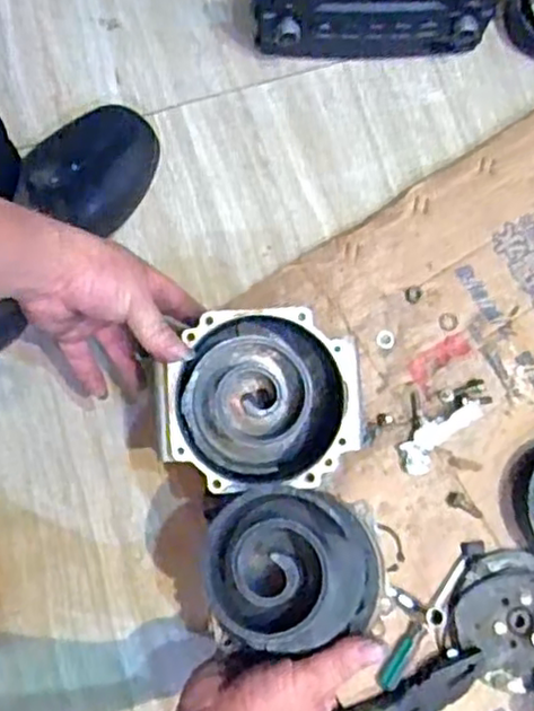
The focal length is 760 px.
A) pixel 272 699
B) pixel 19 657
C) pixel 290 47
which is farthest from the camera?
pixel 290 47

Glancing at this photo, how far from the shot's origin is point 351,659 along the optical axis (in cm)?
48.0

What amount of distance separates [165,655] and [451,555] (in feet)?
0.78

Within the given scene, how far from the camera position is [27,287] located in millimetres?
444

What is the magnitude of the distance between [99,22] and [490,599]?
612mm

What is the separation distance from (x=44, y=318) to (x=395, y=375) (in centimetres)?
29.7

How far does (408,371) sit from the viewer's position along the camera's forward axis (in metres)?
0.64

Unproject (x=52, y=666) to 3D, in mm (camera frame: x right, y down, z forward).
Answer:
(-167, 242, 602)

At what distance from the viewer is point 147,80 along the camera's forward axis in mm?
695

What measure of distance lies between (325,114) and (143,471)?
1.188ft

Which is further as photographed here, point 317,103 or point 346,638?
point 317,103

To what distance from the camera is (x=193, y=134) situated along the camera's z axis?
691 mm

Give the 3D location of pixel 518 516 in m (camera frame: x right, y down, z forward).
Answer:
(0.205, 0.131, 0.619)

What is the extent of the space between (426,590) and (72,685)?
28.5 centimetres

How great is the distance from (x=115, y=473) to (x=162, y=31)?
412 mm

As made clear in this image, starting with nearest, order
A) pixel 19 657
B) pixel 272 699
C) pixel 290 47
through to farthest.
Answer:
pixel 272 699 < pixel 19 657 < pixel 290 47

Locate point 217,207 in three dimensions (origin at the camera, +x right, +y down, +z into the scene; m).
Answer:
(-0.044, -0.133, 0.673)

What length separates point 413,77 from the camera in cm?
71.2

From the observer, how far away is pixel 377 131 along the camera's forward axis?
697mm

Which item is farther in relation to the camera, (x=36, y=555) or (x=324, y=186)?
(x=324, y=186)

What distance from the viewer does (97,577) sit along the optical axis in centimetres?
61.6

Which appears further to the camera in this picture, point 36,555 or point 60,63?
point 60,63

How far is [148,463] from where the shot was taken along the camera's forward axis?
2.059 feet
